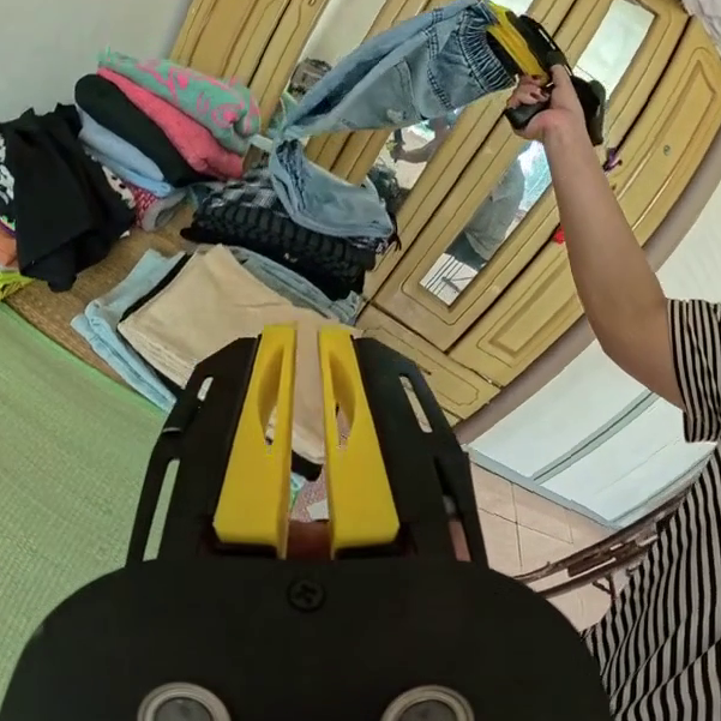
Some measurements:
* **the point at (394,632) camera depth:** 0.045m.
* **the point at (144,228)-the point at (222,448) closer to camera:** The point at (222,448).
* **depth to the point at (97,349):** 0.501m.
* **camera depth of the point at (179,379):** 0.541m.
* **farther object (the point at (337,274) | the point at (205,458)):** The point at (337,274).
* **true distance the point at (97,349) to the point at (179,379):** 0.175m.
